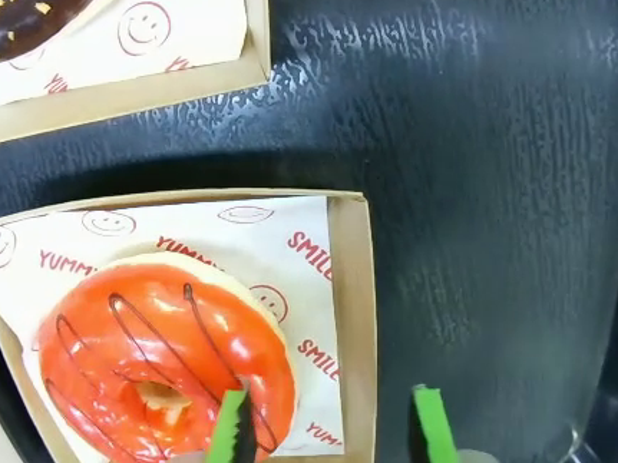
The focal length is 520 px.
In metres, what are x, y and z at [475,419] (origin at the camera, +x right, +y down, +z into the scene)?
(0.075, 0.083, 0.214)

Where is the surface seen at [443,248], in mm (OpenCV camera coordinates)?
(48, 6, 182)

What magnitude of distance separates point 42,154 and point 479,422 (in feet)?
0.699

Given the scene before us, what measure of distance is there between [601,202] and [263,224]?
12.4 cm

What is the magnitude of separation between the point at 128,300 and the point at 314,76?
3.50 inches

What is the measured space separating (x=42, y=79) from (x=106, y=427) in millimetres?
118

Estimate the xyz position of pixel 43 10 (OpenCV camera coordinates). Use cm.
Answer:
(-6.9, -5.9, 11.5)

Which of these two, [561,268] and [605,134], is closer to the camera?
[605,134]

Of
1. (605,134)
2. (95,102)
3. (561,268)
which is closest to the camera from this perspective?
(95,102)

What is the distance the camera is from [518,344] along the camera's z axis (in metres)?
0.198

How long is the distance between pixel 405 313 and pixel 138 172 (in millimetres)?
110

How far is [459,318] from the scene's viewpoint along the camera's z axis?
0.634ft

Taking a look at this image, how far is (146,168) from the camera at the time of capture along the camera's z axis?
0.172 meters

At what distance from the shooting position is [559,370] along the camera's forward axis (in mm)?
202

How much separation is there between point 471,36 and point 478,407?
0.154 meters

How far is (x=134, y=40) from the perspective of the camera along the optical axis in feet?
0.469

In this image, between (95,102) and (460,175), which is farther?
(460,175)

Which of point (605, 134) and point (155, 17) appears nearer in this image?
point (155, 17)

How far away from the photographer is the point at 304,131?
0.167 m

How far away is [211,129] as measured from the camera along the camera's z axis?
0.167m

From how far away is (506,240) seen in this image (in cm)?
18.0

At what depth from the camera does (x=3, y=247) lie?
15.1 cm

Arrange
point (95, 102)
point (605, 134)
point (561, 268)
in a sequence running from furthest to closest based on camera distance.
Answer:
point (561, 268) → point (605, 134) → point (95, 102)
